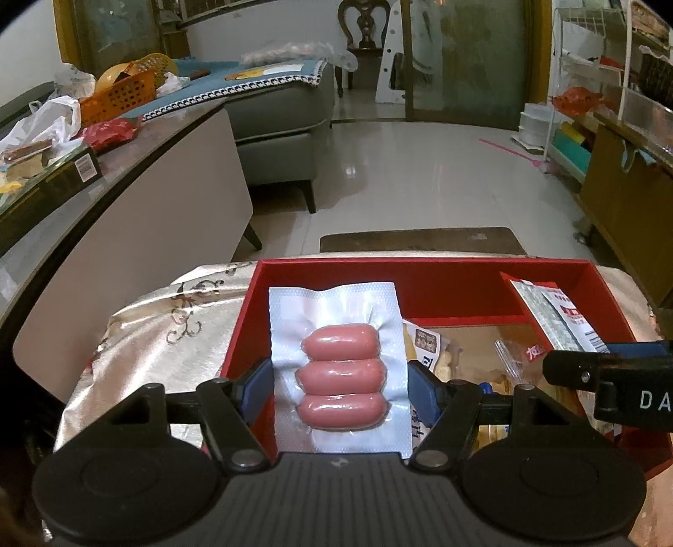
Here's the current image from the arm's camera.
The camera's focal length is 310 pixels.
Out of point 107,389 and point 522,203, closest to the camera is point 107,389.
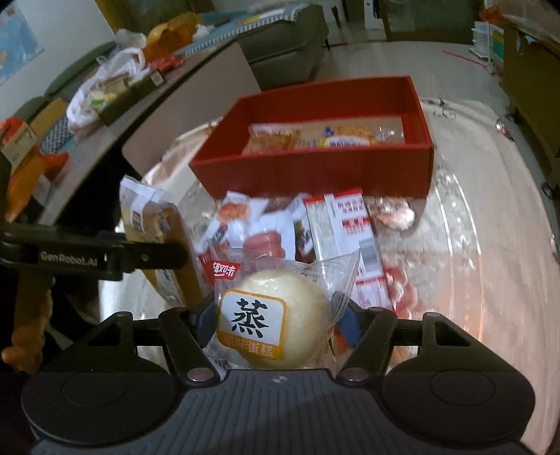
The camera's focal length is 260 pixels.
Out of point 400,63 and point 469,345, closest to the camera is point 469,345.
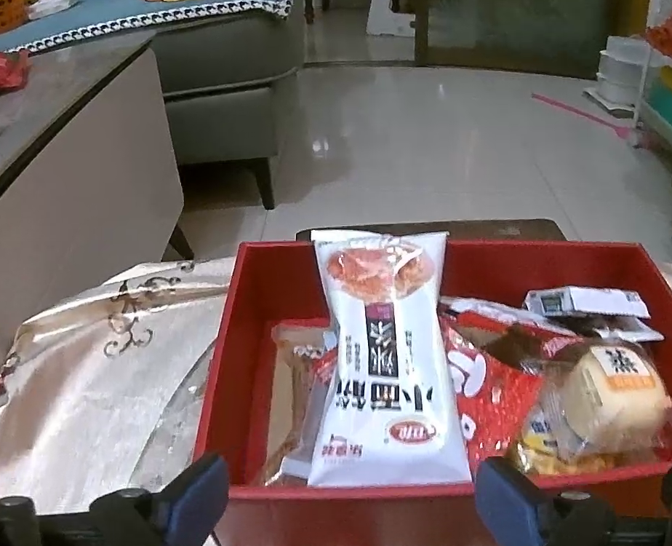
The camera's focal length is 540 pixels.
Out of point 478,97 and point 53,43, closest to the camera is point 53,43.
